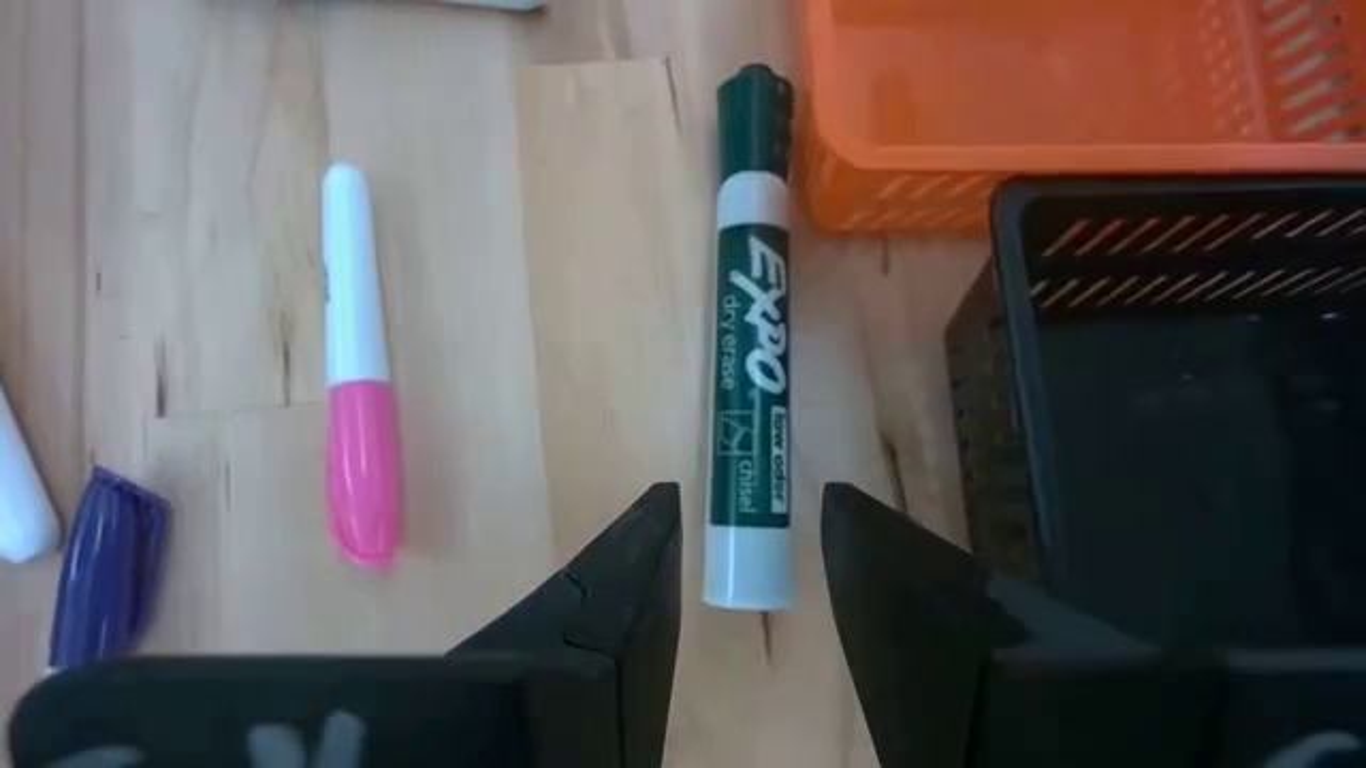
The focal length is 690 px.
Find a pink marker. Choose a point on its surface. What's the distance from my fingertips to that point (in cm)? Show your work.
Where the fingertips would meet: pixel (752, 504), depth ≈ 10.9 cm
Pink marker: pixel (363, 414), depth ≈ 14.2 cm
Forward = object depth - fingertip depth = 14.2 - 10.9 = 3.3 cm
Right of the fingertips ≈ -7.7 cm
Down from the fingertips ≈ -1.3 cm
Total distance = √(forward² + right² + down²) = √(3.3² + (-7.7)² + (-1.3)²) = 8.5 cm
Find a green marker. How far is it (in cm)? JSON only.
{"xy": [748, 577], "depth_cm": 13.5}
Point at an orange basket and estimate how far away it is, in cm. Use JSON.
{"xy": [970, 92], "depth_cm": 17.5}
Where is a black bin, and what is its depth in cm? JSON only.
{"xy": [1160, 323], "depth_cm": 16.6}
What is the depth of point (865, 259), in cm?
16.7
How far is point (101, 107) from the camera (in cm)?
15.8
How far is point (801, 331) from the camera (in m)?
0.163
